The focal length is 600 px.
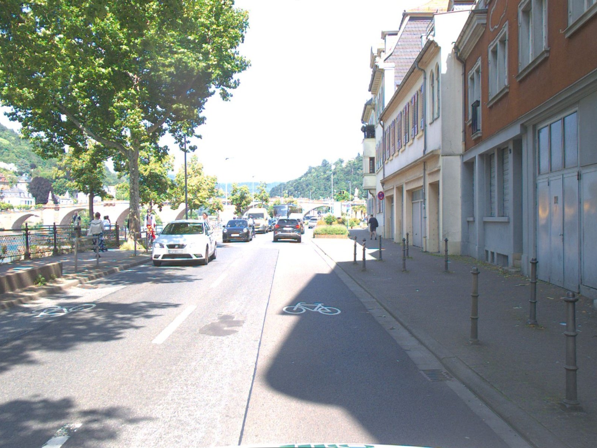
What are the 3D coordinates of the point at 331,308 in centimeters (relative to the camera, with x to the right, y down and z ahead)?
(57, 137, 1024)

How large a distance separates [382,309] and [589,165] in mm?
4434

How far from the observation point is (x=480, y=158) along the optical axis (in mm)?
19425

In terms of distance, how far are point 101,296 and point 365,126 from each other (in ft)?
137

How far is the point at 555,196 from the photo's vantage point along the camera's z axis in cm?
1271

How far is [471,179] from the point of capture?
73.0 ft

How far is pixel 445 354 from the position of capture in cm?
680

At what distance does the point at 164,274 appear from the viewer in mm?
15990

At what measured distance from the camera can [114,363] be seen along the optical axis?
629cm

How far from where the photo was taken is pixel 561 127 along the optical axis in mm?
12246

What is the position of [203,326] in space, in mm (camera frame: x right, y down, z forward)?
(-1347, 1375, 8494)

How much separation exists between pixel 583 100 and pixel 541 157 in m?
2.92

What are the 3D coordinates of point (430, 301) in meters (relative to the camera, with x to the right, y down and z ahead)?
(2.31, 1.30, 10.56)

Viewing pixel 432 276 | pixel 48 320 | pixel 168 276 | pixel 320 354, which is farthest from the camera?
pixel 168 276

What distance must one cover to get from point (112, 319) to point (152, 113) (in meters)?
19.2

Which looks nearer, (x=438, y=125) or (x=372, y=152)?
(x=438, y=125)

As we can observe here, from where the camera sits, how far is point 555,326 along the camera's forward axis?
7.86 metres

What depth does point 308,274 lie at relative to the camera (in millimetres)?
16005

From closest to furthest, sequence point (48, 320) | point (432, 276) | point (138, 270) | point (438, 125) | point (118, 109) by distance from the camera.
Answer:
point (48, 320) < point (432, 276) < point (138, 270) < point (438, 125) < point (118, 109)

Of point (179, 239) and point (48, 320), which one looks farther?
point (179, 239)

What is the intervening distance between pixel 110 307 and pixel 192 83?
18321 millimetres

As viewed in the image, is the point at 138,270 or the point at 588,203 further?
the point at 138,270

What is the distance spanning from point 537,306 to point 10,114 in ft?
90.1
